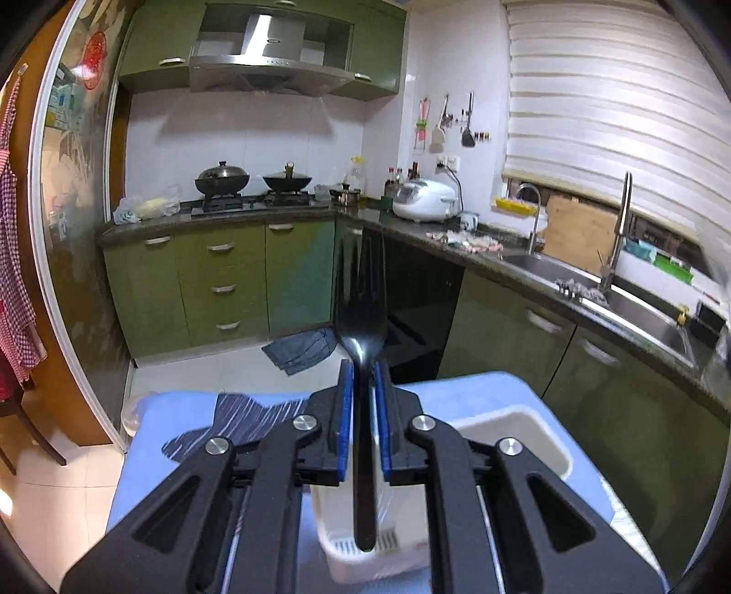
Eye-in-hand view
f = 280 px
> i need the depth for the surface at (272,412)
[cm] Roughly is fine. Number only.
33
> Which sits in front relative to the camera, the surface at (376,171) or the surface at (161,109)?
surface at (161,109)
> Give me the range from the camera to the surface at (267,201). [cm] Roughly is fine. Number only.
147
